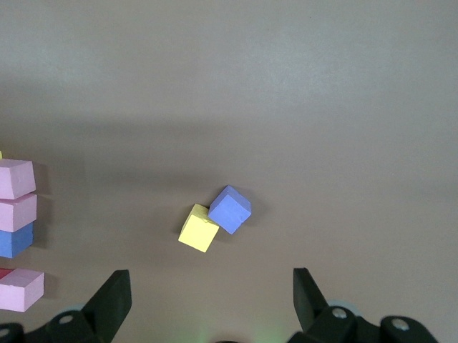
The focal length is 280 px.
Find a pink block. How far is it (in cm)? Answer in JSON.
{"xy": [23, 286], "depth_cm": 57.7}
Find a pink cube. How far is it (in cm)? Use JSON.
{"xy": [18, 212], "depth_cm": 53.5}
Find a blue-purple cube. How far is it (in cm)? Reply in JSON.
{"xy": [231, 209], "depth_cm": 51.2}
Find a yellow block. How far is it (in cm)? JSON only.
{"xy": [199, 230], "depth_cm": 52.7}
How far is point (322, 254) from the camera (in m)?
0.597
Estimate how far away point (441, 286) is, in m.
0.610
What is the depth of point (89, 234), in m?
0.602
